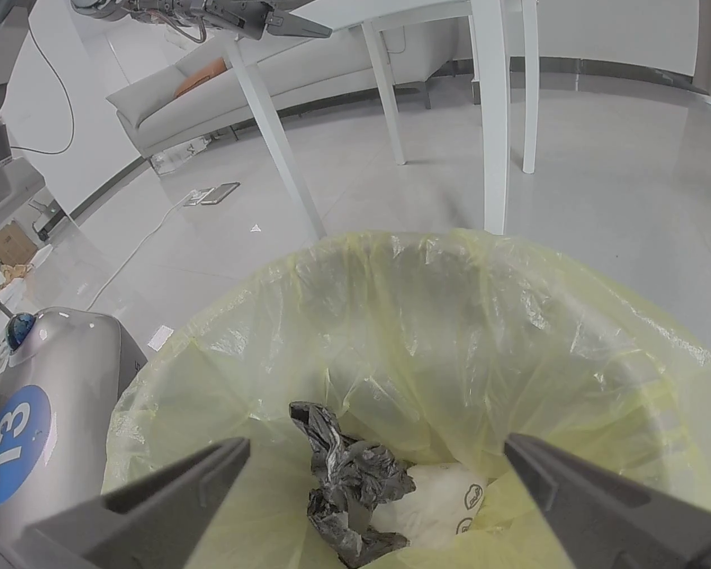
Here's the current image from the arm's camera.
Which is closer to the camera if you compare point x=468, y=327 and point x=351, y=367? point x=468, y=327
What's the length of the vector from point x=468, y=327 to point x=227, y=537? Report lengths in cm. 14.9
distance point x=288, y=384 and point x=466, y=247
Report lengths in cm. 10.7
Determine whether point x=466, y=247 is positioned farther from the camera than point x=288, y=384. no
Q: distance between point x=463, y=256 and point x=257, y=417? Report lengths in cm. 12.7
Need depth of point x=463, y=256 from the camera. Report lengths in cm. 11.2
